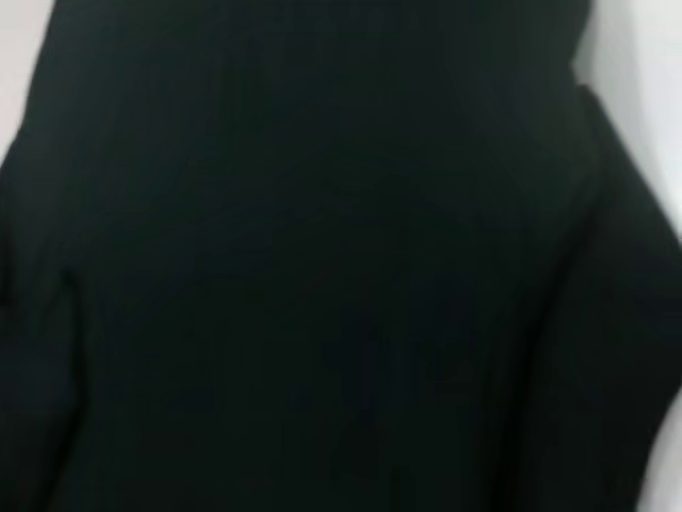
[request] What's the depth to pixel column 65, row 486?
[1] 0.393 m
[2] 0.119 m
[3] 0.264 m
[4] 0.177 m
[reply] [1]
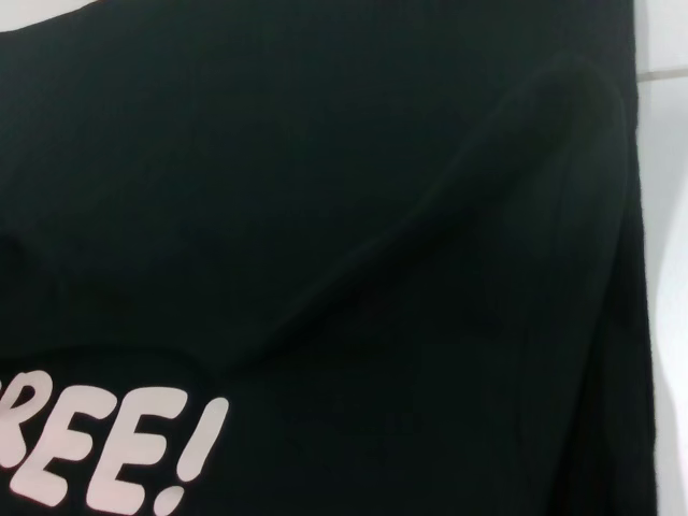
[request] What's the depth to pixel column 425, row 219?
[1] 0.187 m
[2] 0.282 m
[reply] [2]
